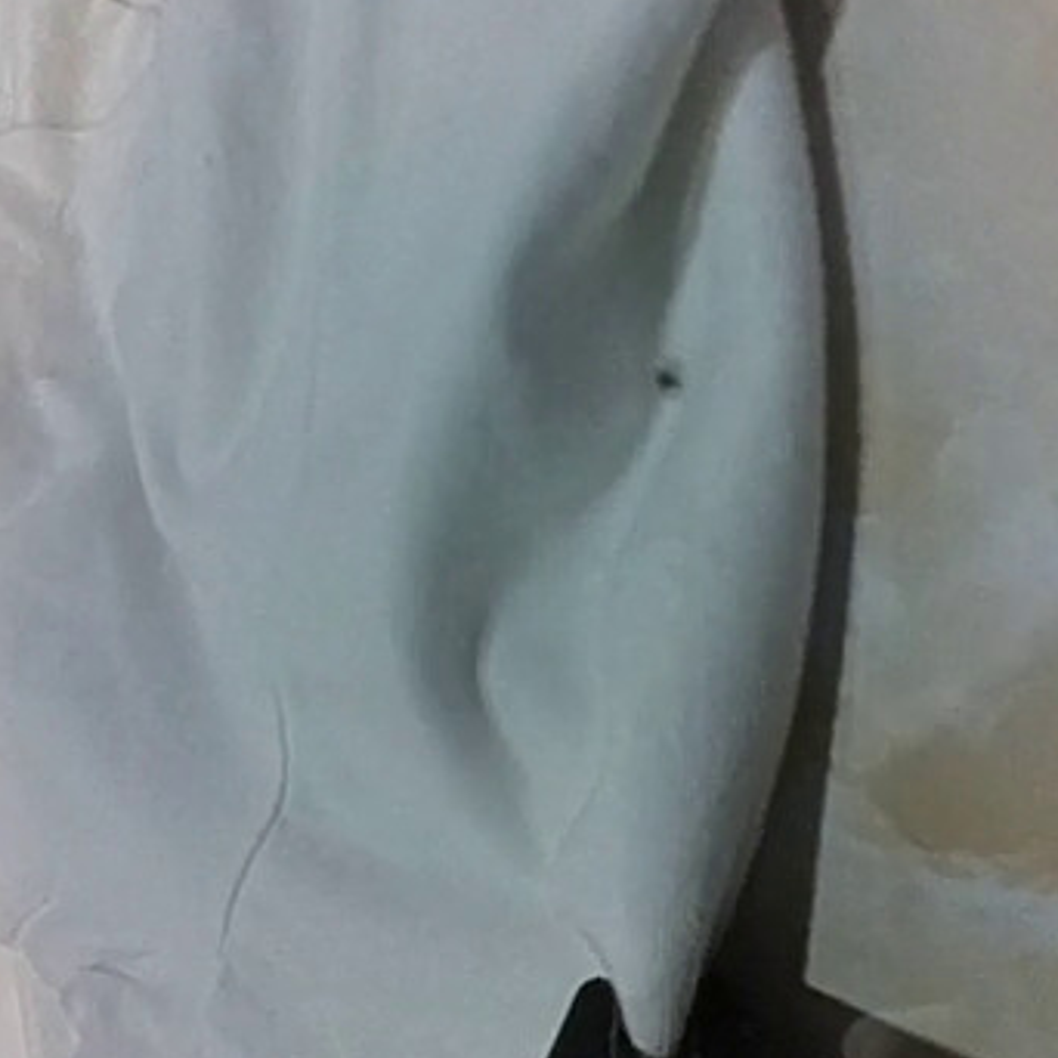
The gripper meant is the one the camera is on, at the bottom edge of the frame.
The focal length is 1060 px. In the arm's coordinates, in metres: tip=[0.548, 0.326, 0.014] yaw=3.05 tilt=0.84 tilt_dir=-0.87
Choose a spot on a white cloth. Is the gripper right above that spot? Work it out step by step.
White cloth: at (372, 326)
Spot straight below the gripper: (696, 1002)
Error right in the image ≈ -0.034 m
Error up in the image ≈ 0.073 m
Image right, in the arm's axes = (cos(yaw), sin(yaw)) = (cos(3.05), sin(3.05)) = (-0.996, 0.091)
Image up, in the arm's axes = (-sin(yaw), cos(yaw)) = (-0.091, -0.996)
Move = error right × image right + error up × image up = -0.034 × (-0.996, 0.091) + 0.073 × (-0.091, -0.996) = (0.027, -0.076) m
New position = tip + move = (0.548, 0.326) + (0.027, -0.076) = (0.575, 0.250) m
Length of the move = √(0.027² + (-0.076)²) = 0.081 m
Lined up (within 0.02 m)? 0.081 ≥ 0.02, so no
